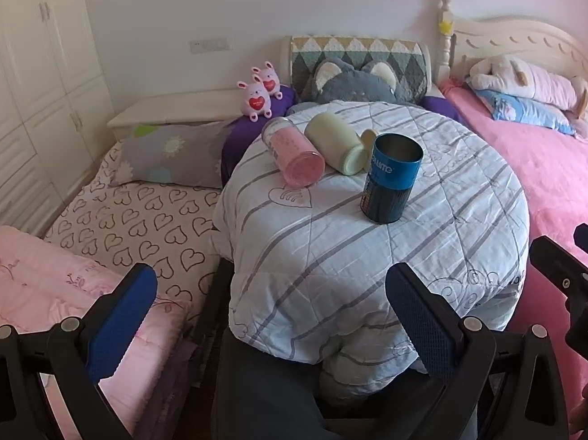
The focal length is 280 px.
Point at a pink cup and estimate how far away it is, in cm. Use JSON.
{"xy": [294, 152], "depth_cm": 40.8}
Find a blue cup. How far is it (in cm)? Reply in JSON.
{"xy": [391, 178], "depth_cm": 30.9}
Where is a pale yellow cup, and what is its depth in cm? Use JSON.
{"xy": [336, 143], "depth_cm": 43.4}
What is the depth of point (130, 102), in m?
1.85
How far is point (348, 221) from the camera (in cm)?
36.8
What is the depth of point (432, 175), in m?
0.43
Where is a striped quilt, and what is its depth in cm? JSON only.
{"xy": [365, 250], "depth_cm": 32.7}
